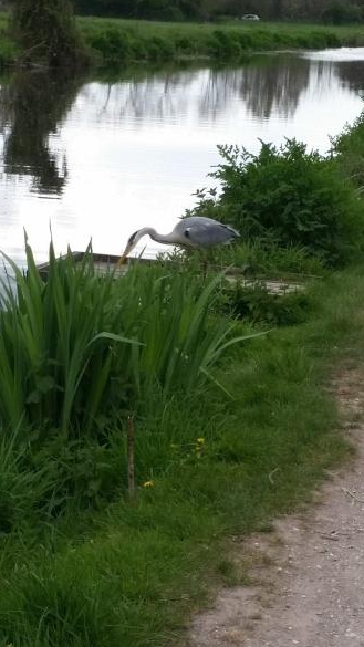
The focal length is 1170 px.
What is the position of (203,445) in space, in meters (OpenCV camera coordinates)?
(0.11, 0.61, 5.83)

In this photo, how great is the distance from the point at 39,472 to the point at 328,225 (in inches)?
250

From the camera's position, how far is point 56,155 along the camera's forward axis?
24.2m

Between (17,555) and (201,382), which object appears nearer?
(17,555)

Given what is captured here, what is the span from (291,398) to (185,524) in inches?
74.9

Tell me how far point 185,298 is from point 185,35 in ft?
216

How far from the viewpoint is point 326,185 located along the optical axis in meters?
11.3

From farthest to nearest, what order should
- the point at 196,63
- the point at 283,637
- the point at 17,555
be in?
the point at 196,63
the point at 17,555
the point at 283,637

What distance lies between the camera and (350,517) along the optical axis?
16.7 feet

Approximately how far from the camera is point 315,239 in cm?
1126

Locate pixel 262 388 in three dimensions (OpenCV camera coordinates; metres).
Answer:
(0.47, 0.38, 6.76)

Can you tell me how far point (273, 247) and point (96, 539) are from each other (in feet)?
20.5

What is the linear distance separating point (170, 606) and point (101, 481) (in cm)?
150

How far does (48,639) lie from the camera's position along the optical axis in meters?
3.81

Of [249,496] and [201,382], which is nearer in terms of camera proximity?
[249,496]

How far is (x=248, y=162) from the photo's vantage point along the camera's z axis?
12.0 m

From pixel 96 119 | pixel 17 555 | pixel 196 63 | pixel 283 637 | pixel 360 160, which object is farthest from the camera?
pixel 196 63

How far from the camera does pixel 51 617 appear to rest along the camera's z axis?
155 inches

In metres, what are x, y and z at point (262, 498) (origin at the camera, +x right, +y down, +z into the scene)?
(0.36, 0.78, 5.19)

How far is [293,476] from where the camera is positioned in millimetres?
5455

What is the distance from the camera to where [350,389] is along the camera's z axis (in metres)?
6.99

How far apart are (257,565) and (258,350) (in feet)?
11.6

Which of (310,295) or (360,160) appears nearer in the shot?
(310,295)
